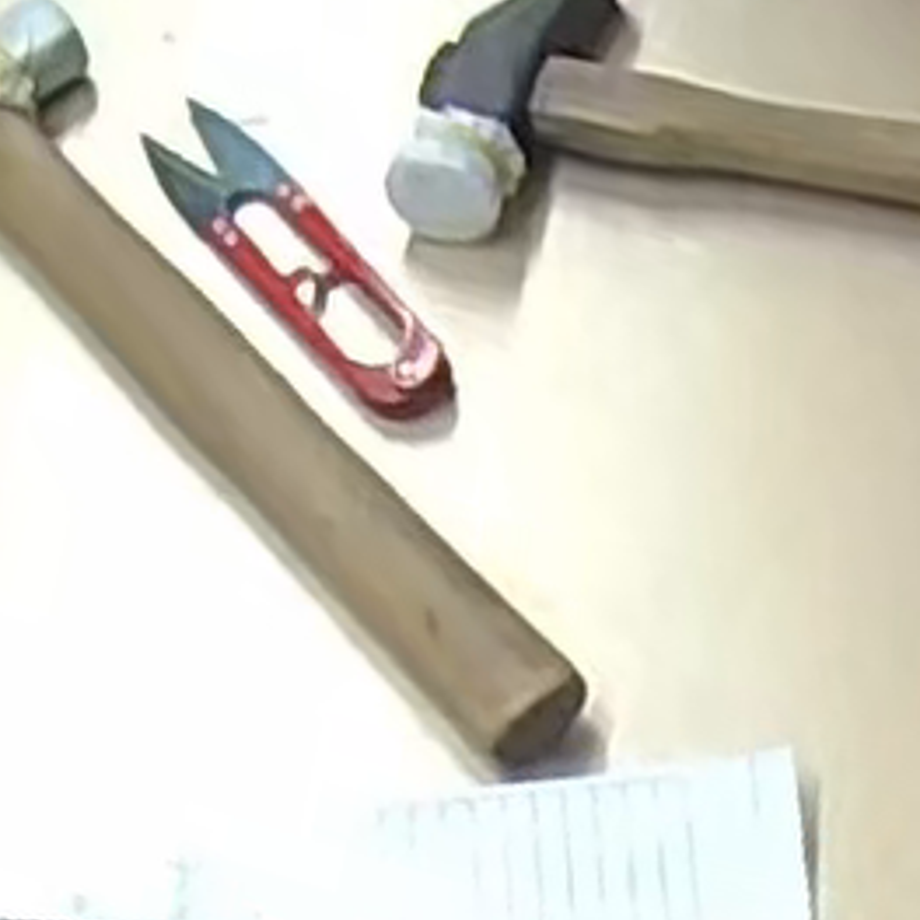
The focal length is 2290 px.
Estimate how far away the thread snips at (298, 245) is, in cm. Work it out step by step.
Edges: (187, 107), (454, 401)
True size ≈ 9.5 cm
Size in pixels = sqrt((454 - 187)^2 + (401 - 107)^2) = 397 px
Depth = focal length * true size / size in pixels = 2290 * 9.5 / 397 = 54.8 cm
